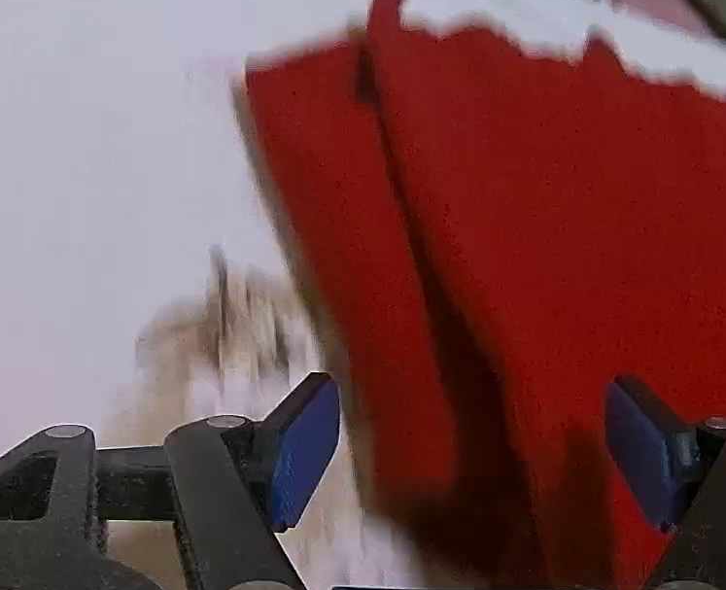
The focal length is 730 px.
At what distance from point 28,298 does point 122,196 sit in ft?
0.153

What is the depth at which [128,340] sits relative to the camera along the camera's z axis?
179 millimetres

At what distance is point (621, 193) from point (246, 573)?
23.5 cm

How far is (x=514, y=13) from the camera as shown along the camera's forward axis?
1.216 feet

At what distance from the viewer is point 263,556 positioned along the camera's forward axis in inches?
2.90

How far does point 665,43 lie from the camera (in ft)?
1.394

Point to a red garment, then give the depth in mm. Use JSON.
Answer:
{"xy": [620, 224], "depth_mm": 252}

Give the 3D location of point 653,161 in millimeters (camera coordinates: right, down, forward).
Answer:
(125, -57, 294)

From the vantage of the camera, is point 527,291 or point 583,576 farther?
point 527,291

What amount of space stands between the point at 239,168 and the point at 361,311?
2.79 inches

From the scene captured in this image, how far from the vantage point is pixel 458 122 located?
244 millimetres

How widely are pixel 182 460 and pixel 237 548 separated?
0.021 metres

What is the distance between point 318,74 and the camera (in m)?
0.254

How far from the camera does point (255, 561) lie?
0.239 ft

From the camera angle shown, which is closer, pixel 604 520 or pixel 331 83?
pixel 604 520

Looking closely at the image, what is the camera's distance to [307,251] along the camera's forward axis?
0.208 m

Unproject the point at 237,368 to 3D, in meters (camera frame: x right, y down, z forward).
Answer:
(-0.032, 0.019, 0.185)

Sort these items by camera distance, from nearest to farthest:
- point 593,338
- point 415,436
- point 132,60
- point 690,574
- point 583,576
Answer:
point 690,574
point 583,576
point 415,436
point 593,338
point 132,60
